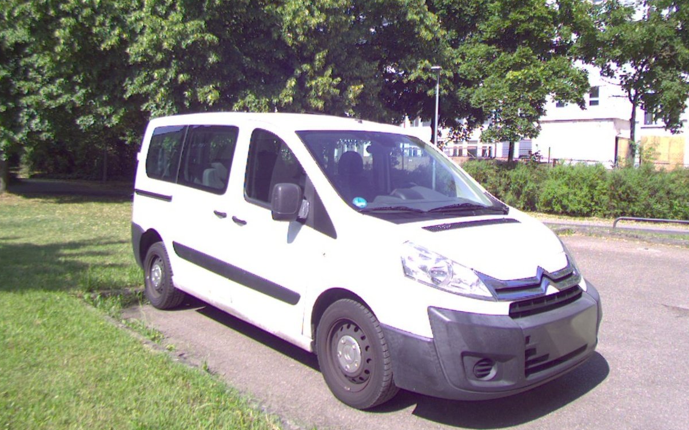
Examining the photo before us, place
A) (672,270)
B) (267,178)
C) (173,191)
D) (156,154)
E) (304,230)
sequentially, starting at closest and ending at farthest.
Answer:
(304,230) < (267,178) < (173,191) < (156,154) < (672,270)

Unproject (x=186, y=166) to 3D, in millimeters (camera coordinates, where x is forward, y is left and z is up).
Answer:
(5438, 1517, 456)

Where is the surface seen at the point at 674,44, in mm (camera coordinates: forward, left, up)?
(16947, -10135, 5048)

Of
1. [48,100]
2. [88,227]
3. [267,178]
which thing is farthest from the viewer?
[48,100]

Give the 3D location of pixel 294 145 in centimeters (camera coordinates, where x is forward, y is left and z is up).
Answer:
(407, 36, 49)

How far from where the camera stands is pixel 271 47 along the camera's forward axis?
12.4m

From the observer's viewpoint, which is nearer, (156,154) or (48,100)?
(156,154)

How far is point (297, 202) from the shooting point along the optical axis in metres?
3.81

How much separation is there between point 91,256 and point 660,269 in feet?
26.1

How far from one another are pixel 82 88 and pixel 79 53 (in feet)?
2.81

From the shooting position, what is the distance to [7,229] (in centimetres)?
1045

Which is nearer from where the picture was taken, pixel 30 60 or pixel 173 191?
pixel 173 191

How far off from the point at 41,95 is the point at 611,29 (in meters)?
16.4

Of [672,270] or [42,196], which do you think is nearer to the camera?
[672,270]

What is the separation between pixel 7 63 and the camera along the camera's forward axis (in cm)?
1531

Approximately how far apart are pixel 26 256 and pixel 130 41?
626 centimetres

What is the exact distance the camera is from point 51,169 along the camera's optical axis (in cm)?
3181

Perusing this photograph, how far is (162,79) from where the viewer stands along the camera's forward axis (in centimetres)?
1195

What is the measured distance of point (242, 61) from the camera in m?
12.5

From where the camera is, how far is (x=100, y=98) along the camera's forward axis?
13.2m

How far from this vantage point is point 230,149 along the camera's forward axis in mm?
4802

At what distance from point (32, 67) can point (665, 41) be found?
1873 cm

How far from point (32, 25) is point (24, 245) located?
9.36 metres
